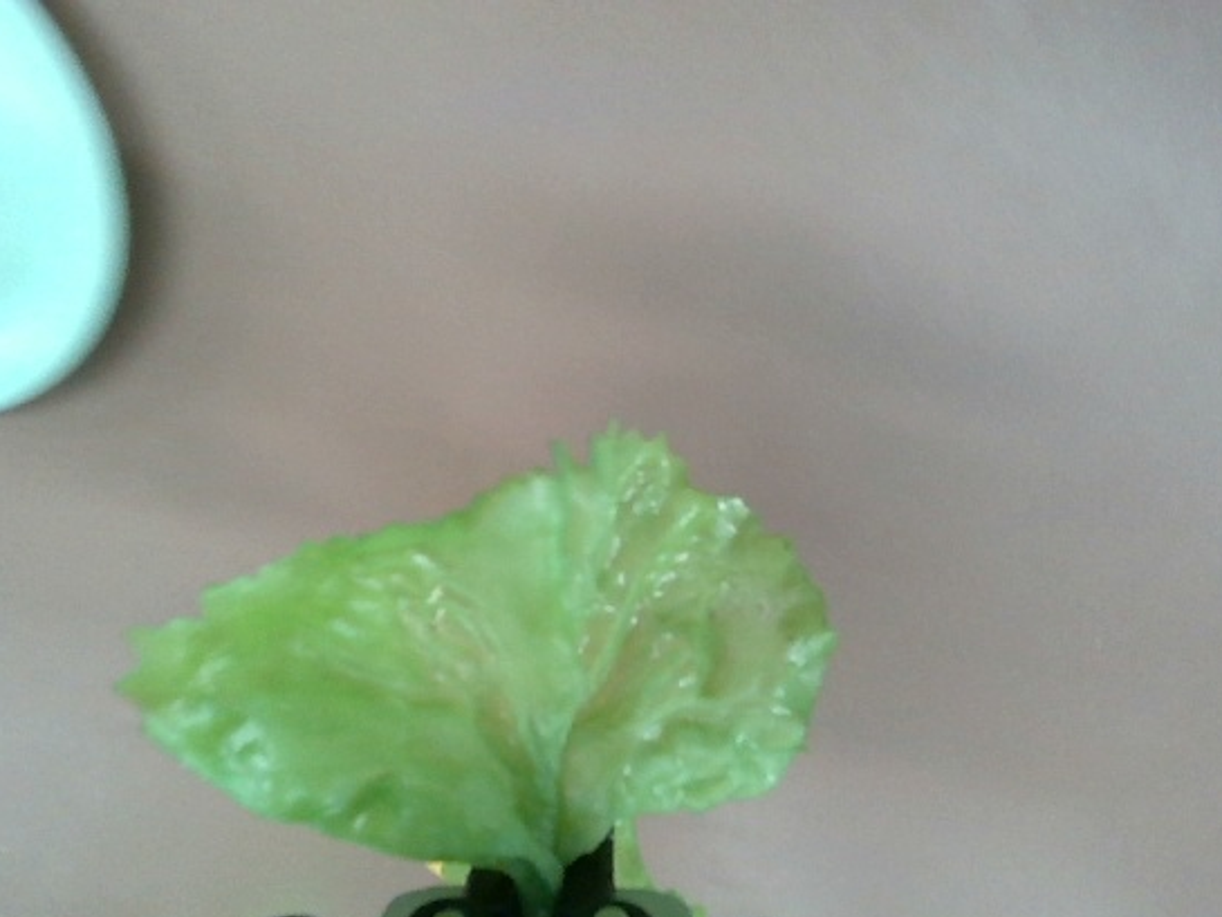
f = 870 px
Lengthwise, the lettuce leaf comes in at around 96 millimeters.
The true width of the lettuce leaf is 59 millimeters.
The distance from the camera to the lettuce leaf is 137 millimeters.
